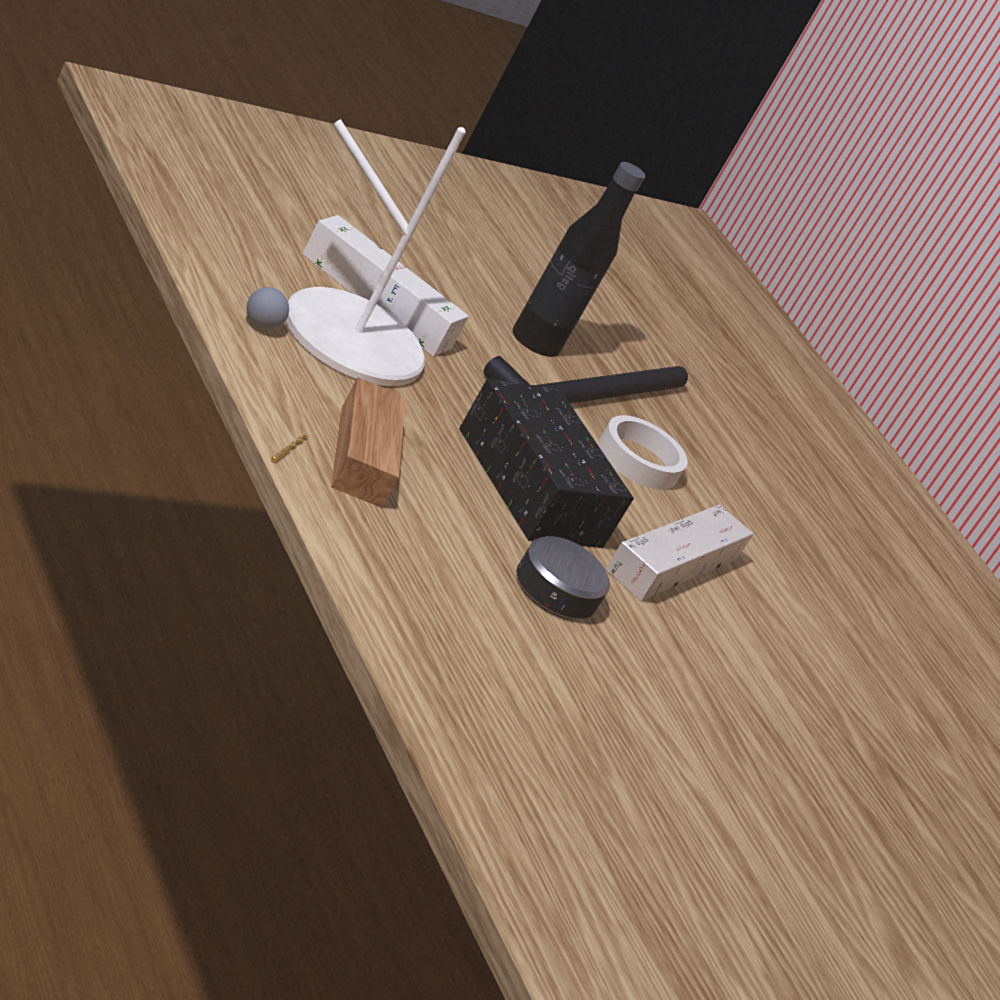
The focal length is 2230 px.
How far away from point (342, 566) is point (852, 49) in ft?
4.055

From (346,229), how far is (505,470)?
374mm

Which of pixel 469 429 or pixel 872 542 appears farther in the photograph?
pixel 872 542

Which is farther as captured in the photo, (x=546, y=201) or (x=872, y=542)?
(x=546, y=201)

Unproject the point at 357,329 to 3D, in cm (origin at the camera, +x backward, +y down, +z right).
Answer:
(-228.6, -17.5, -14.6)

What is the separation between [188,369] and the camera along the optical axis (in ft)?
12.853

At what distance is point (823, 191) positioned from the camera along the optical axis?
286.3 cm

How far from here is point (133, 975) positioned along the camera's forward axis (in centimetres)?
273.9

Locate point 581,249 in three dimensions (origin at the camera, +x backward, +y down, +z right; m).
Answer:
(-2.404, -0.271, 0.088)

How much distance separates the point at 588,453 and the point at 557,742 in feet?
1.272

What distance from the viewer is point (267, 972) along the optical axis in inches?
112.12

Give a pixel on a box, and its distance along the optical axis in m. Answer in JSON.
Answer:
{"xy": [545, 463], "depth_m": 2.138}

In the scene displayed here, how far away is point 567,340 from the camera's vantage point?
2533mm

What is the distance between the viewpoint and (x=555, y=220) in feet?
9.147

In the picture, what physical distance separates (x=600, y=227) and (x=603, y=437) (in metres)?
0.230

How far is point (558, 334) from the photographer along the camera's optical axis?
2460 mm

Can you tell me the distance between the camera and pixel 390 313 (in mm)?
2354

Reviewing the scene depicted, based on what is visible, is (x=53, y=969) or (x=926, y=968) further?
(x=53, y=969)
